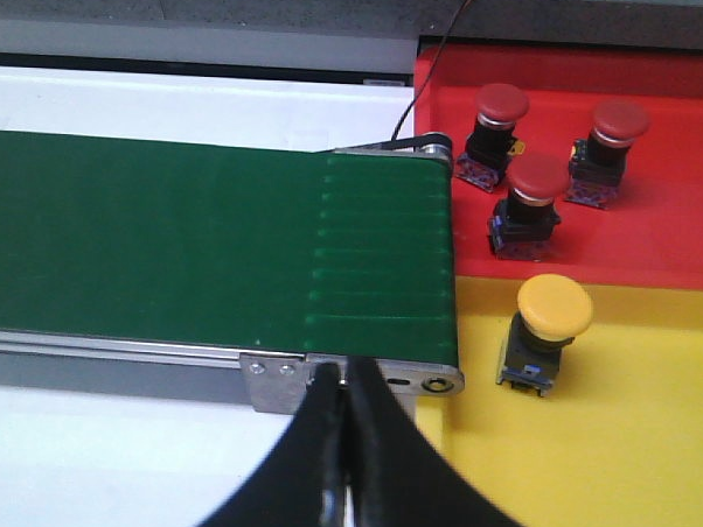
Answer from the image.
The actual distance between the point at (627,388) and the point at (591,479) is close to 6.4 cm.
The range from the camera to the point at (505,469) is 32.7 cm.
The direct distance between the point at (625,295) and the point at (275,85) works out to 35.0 cm.
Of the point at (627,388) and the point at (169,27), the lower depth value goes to the point at (627,388).
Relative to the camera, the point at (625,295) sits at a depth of 37.0 cm.
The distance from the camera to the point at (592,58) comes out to 50.0 cm.
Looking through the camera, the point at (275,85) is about 53.6 cm away.
